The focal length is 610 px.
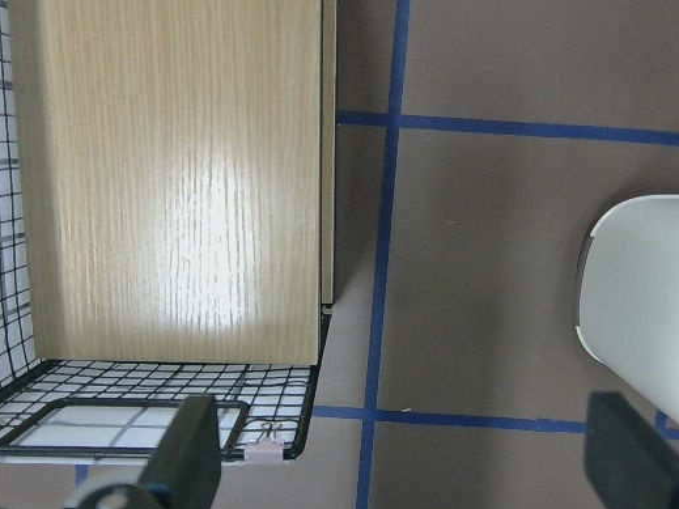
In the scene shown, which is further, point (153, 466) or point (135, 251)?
point (135, 251)

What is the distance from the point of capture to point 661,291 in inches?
13.77

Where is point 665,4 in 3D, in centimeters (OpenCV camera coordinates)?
(24.6, -18.9, 45.2)

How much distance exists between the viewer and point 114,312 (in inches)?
16.95

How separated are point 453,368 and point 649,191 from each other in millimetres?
206

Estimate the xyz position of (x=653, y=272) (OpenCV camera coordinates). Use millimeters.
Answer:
(191, 11, 363)

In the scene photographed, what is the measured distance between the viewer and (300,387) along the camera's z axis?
0.42m

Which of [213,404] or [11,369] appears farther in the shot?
[11,369]

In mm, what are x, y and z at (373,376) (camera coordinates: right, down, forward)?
(28, 98, 488)

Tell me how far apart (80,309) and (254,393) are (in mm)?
139

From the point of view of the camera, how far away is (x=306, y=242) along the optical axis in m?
0.45

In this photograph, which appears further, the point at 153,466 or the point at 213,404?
the point at 213,404

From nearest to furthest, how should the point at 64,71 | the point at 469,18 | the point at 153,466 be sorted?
the point at 153,466 < the point at 64,71 < the point at 469,18

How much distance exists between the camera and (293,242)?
45.0cm

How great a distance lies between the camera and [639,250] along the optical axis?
0.39 meters

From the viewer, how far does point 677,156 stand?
0.46 metres

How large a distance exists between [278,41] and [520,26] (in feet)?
0.60

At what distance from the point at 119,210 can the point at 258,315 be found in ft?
0.40

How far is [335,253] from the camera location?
0.47 meters

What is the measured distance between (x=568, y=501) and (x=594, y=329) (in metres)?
0.16

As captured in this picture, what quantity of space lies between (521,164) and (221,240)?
0.23 m

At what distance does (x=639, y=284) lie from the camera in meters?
0.38

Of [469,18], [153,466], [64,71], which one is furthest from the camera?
[469,18]
